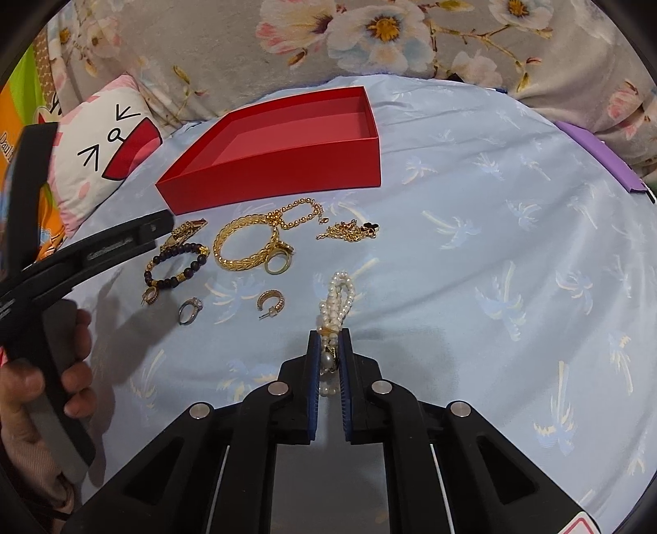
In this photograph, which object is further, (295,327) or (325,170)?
(325,170)

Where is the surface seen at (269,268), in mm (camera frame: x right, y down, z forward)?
(-44, -6, 181)

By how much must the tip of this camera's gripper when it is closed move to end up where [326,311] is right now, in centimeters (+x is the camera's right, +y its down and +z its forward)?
(-0.3, -1.6, 1.6)

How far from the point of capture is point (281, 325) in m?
0.15

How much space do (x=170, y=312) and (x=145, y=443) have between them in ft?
0.34

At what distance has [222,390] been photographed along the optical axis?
0.423 ft

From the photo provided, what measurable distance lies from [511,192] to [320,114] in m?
0.32

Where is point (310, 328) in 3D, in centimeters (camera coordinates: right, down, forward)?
(-1.1, 3.1, 14.7)

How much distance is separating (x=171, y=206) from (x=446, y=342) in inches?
11.78

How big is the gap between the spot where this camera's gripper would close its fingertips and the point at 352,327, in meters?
0.02

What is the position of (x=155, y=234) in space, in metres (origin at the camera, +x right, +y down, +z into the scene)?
(-0.119, -0.028, 0.142)

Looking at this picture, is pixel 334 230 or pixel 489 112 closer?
pixel 334 230

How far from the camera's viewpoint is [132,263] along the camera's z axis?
8.67 inches

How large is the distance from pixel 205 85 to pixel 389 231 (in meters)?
0.61

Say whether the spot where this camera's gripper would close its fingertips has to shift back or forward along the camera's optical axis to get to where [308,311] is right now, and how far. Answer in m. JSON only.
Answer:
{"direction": "forward", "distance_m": 0.025}

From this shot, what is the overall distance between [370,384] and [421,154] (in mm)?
263

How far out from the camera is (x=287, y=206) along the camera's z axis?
223mm

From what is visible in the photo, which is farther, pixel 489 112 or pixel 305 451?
pixel 489 112

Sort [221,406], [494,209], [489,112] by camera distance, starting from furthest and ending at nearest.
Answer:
[489,112]
[494,209]
[221,406]

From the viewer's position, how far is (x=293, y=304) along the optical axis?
0.16 metres

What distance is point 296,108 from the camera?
358mm

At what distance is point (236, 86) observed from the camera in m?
0.45

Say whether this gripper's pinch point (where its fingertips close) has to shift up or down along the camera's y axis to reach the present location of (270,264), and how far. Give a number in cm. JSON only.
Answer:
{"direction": "up", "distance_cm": 4.5}

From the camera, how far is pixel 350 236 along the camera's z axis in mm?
187

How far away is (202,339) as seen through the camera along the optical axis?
0.499ft

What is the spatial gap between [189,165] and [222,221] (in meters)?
0.13

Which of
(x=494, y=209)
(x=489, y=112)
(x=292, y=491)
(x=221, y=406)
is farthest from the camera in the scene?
(x=489, y=112)
